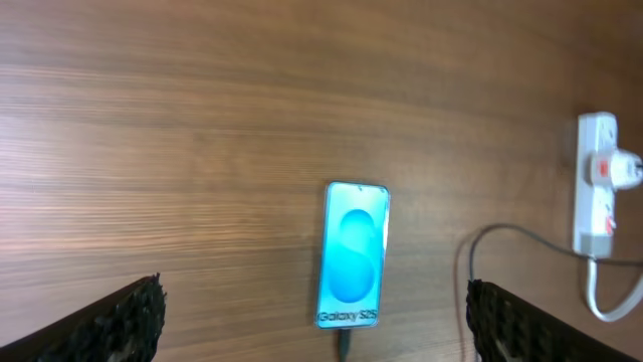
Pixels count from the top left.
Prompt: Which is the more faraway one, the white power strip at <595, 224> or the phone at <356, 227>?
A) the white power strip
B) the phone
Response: A)

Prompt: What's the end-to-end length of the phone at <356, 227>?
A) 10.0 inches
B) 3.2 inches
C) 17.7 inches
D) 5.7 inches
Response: D)

